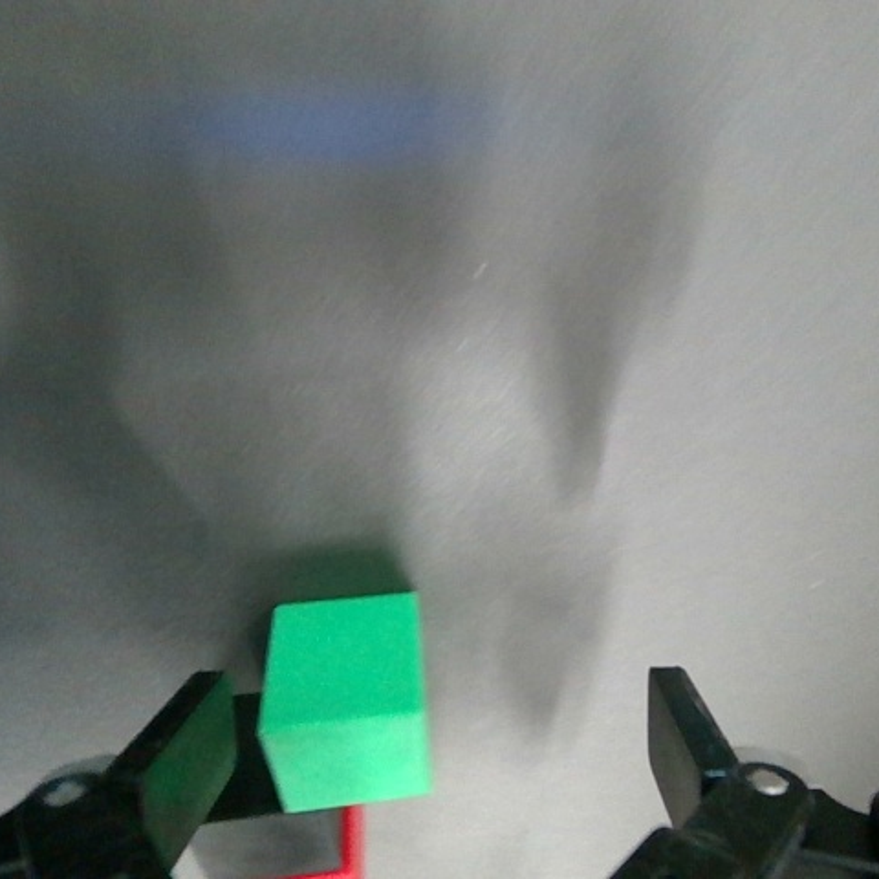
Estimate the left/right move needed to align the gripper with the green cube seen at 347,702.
Left 0.7 inches.
